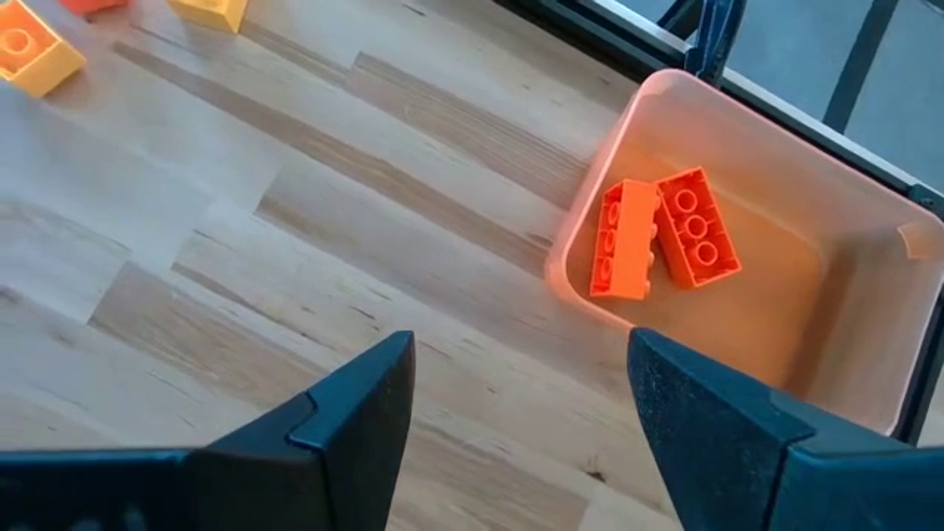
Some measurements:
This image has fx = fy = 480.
the bin at (872, 368) lateral position vs fingertips (centimetres)	right: 20.3
estimated depth of the bin at (872, 368) (centimetres)	25.9
up-down alignment to the bin at (872, 368), tool frame (centimetres)	down: 8.8
